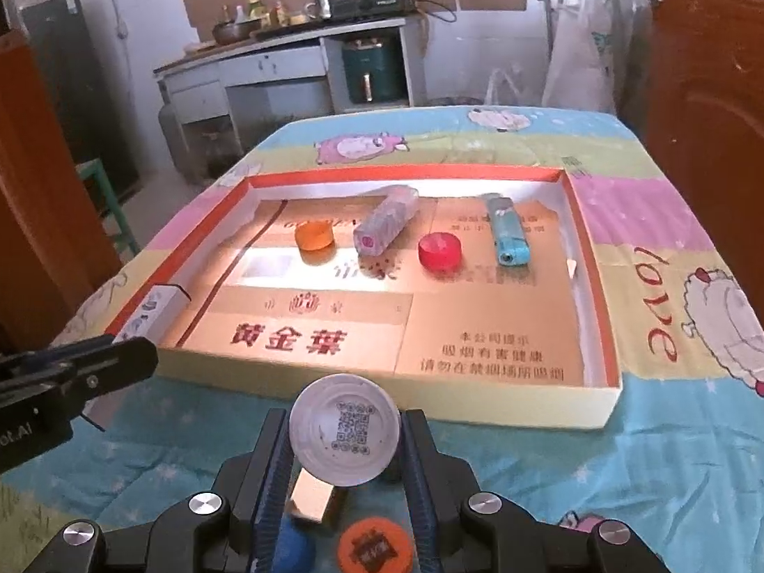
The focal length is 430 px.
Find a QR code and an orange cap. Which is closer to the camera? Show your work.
QR code: at (345, 440), depth ≈ 10.6 cm
Orange cap: at (375, 552), depth ≈ 14.6 cm
Depths: 10.6 < 14.6
Closer to the camera: QR code
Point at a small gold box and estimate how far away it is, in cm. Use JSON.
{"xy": [320, 503], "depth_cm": 16.3}
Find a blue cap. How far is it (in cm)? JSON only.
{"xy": [288, 554], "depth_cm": 15.0}
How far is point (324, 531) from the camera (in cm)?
16.6
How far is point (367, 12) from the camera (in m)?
1.312
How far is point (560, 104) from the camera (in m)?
1.217
